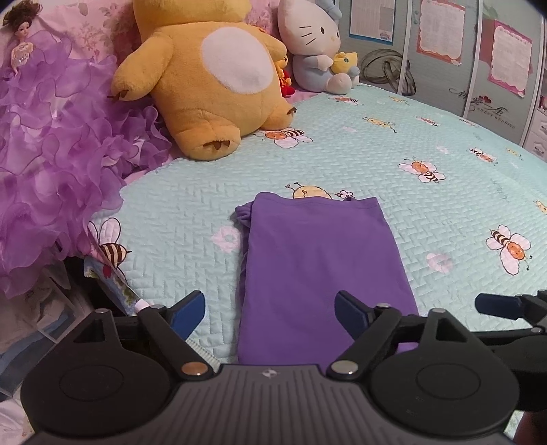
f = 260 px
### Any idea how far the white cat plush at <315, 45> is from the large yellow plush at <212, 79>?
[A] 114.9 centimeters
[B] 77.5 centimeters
[B] 77.5 centimeters

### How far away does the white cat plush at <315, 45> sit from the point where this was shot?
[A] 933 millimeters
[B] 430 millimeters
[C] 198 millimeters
[A] 933 millimeters

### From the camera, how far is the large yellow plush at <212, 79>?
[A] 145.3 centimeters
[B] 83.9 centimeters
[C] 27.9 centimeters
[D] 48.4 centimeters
[D] 48.4 centimeters

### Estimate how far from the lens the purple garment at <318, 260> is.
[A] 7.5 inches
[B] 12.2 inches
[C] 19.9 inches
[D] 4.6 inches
[B] 12.2 inches

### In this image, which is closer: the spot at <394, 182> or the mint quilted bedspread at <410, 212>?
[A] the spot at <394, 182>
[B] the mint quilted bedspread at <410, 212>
[B] the mint quilted bedspread at <410, 212>

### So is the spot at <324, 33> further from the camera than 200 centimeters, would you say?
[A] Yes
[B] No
[B] No

